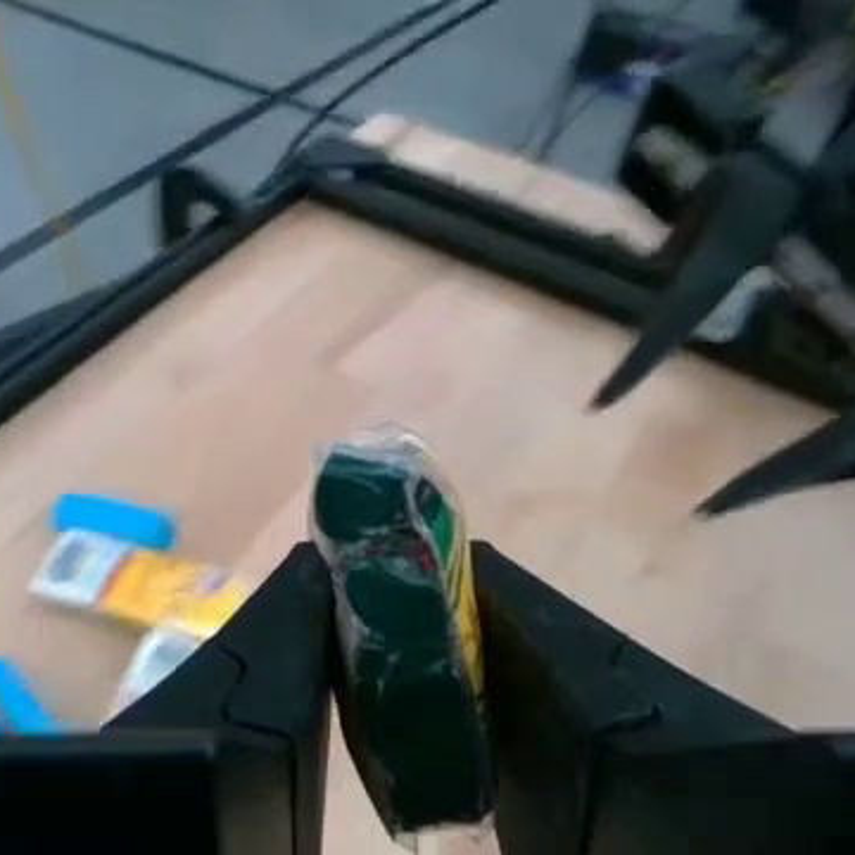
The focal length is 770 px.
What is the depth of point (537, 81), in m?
2.822
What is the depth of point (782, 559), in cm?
40.2
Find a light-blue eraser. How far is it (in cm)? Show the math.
Location: (100, 514)
Endpoints: (53, 508), (174, 532)
Size in pixels = √((174 - 53)² + (532 - 508)²) = 123 px
Physical size ≈ 6.1 cm
Depth = focal length · physical size / size in pixels = 770 · 6.1 / 123 = 38.2 cm
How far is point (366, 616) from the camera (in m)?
0.079
